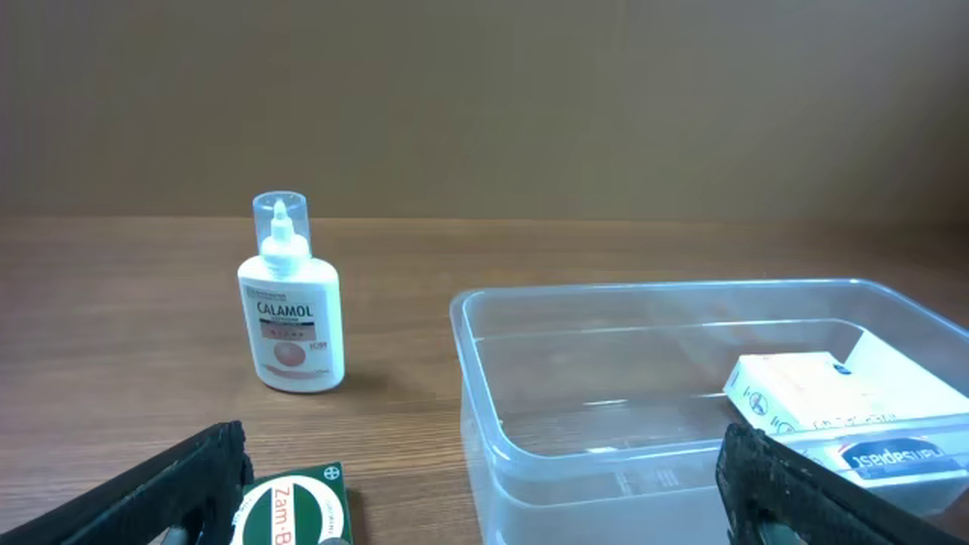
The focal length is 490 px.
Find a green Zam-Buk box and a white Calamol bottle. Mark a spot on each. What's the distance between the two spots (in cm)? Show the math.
Green Zam-Buk box: pixel (294, 512), depth ~ 23.6 cm
White Calamol bottle: pixel (288, 280), depth ~ 29.4 cm
Difference across the image ~ 11.4 cm
Depth difference = 29.4 - 23.6 = 5.8 cm
Total distance = sqrt(difference across the image**2 + depth difference**2) = sqrt(11.4**2 + 5.8**2) = 12.8 cm
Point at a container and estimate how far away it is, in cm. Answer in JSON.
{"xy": [597, 362], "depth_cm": 34.0}
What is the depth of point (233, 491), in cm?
9.1
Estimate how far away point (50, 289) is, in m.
0.425
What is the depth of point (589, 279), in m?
0.525
